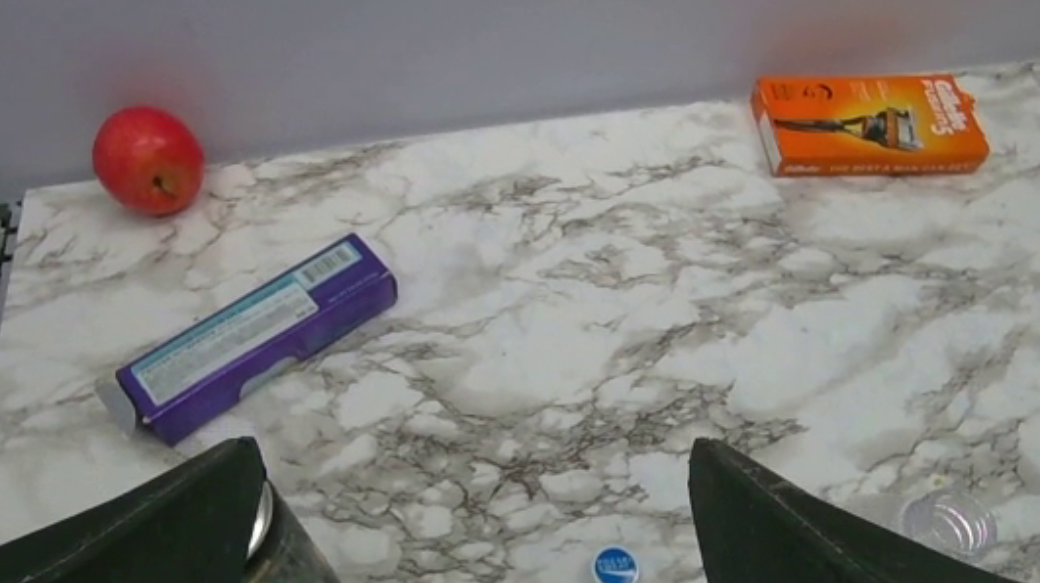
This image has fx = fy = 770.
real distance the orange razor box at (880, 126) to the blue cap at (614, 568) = 45.4 cm.
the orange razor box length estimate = 18.7 cm.
